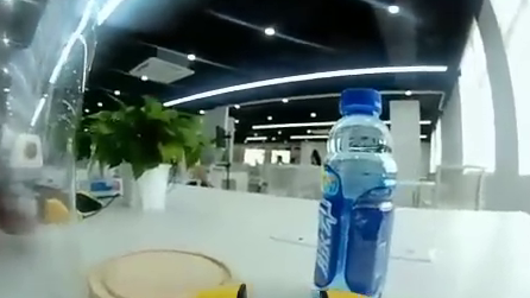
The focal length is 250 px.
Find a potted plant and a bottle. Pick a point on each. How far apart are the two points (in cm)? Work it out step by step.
Potted plant: at (146, 139), depth ≈ 56.6 cm
Bottle: at (360, 166), depth ≈ 19.5 cm
Difference in the image plane ≈ 41.3 cm
Depth difference = 56.6 − 19.5 = 37.1 cm
Straight-line distance = √(difference in the image plane² + depth difference²) = √(41.3² + 37.1²) = 55.5 cm
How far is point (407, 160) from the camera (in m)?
4.712
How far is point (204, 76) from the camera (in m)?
4.248
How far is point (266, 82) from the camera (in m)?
4.327
